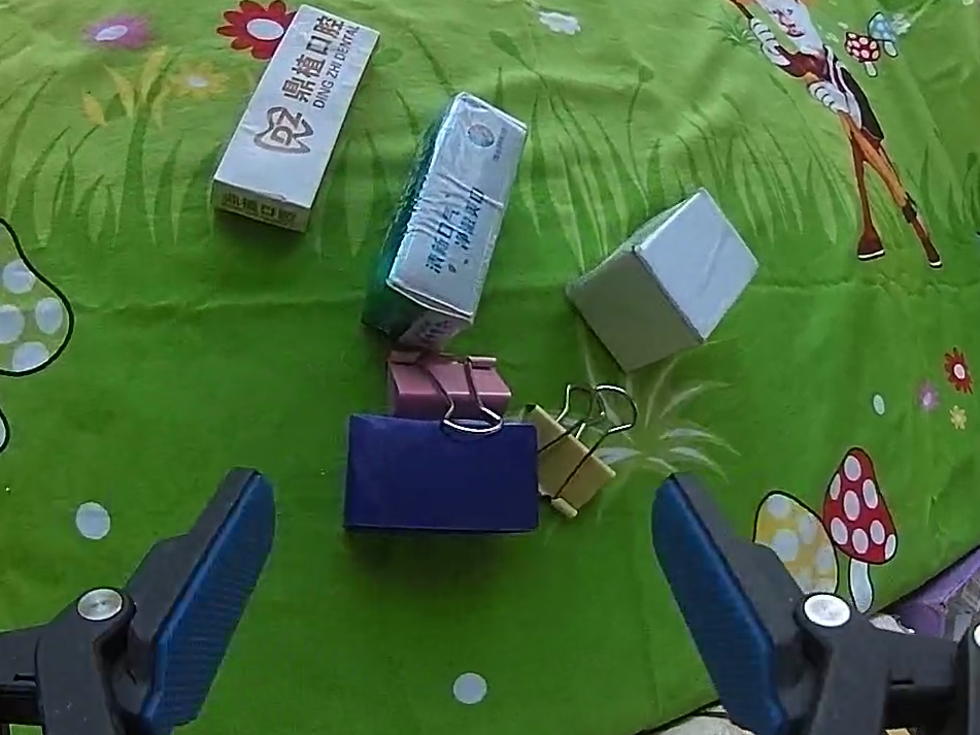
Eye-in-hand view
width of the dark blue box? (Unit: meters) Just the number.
0.025
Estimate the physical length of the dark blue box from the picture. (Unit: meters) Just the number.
0.047
